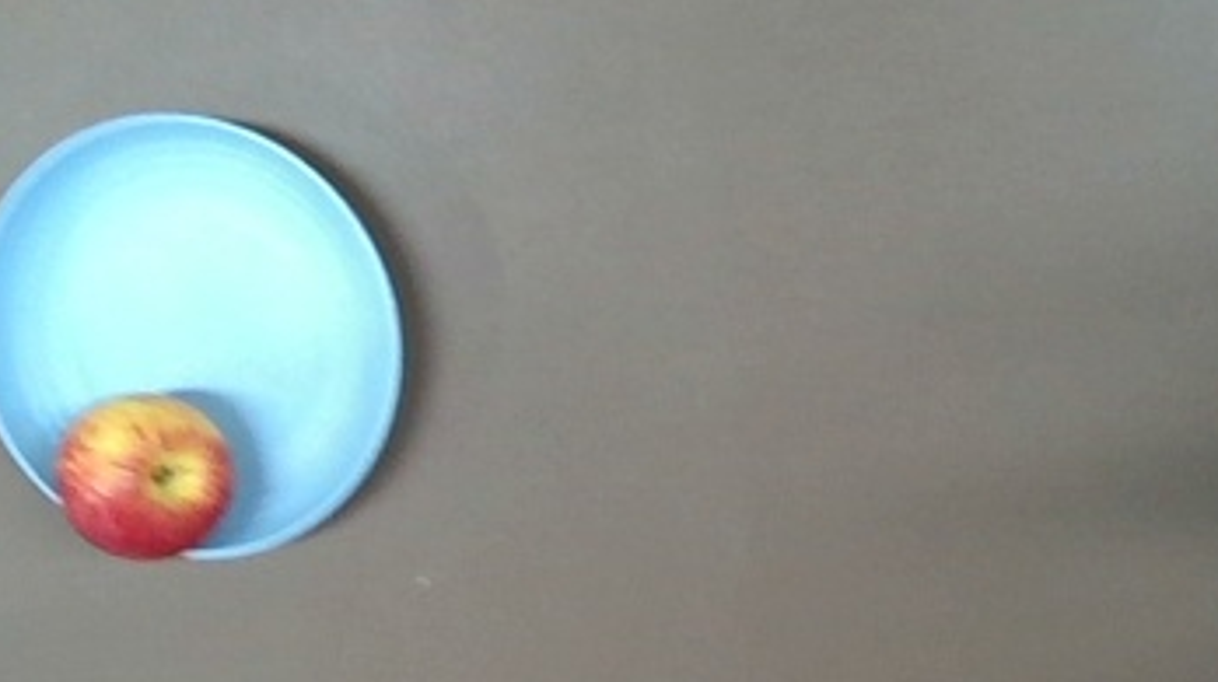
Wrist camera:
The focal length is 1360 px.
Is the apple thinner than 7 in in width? yes
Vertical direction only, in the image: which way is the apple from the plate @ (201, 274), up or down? down
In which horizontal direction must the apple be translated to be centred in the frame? right
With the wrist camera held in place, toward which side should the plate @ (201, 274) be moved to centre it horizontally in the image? right
